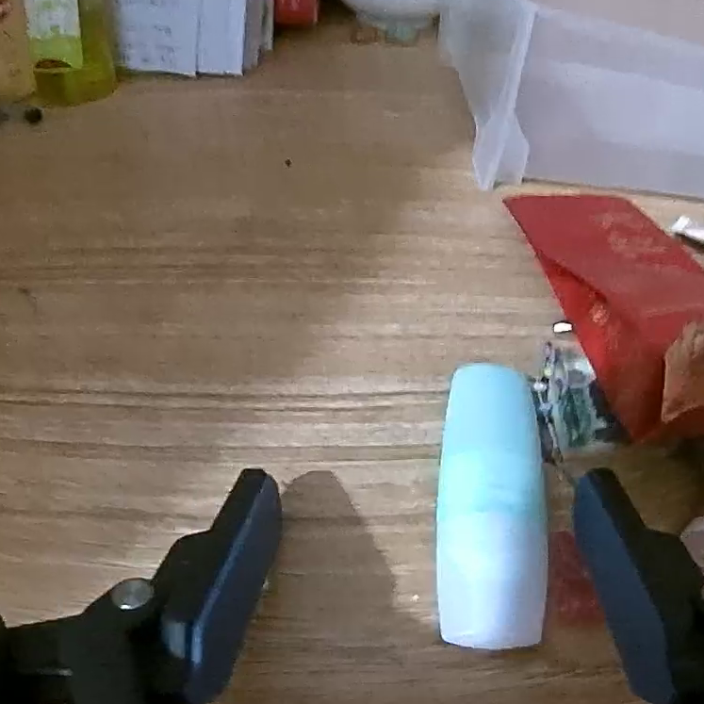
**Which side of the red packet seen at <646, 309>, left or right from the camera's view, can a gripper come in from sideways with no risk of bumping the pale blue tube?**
Right

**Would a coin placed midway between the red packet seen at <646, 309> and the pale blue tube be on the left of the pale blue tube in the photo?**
No

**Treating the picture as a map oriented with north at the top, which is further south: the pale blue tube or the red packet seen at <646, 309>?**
The pale blue tube

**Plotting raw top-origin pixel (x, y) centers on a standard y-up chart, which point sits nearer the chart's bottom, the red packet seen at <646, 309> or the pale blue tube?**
The red packet

